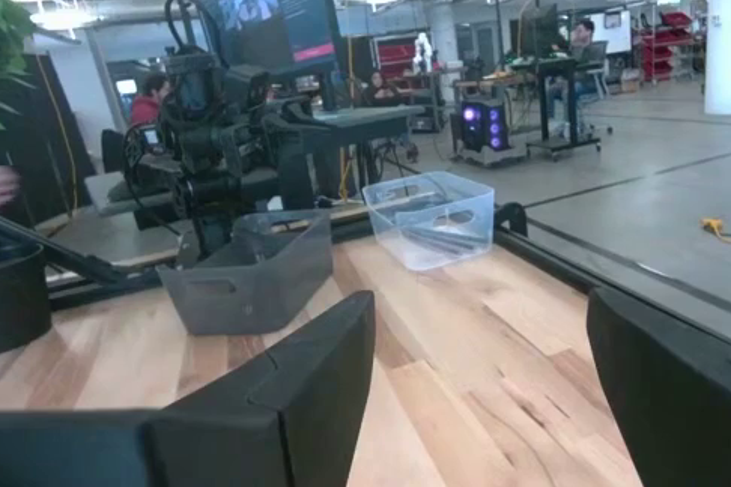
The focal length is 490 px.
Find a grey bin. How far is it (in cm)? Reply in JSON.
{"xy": [244, 292], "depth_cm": 51.3}
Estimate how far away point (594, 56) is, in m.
4.372
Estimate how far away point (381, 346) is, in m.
0.471
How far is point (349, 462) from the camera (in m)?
0.087
